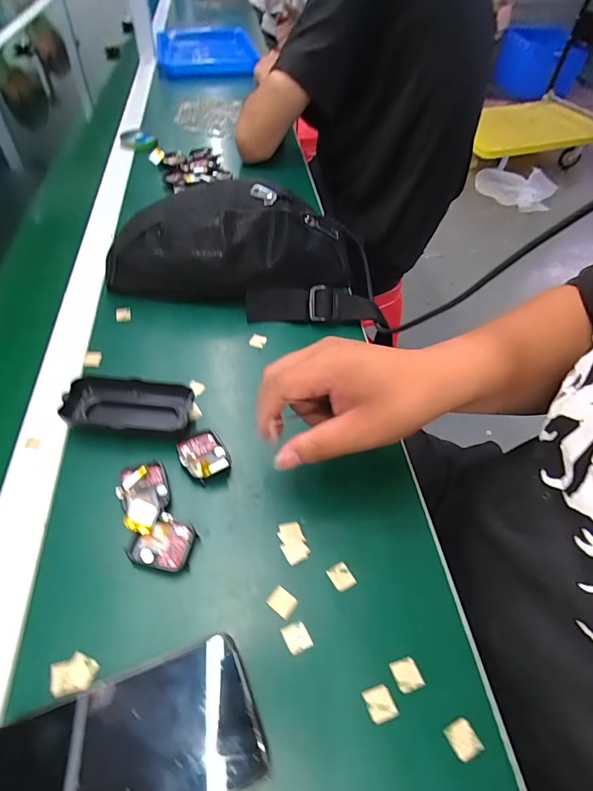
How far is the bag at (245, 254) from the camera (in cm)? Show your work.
Opposite edges: (106, 260), (383, 318)
Actual size ≈ 32.0 cm
Size in pixels = sqrt((383 - 106)^2 + (318 - 260)^2) = 283 px
Focal length ≈ 410 px
Distance = focal length * actual size / size in pixels = 410 * 32.0 / 283 = 46.4 cm
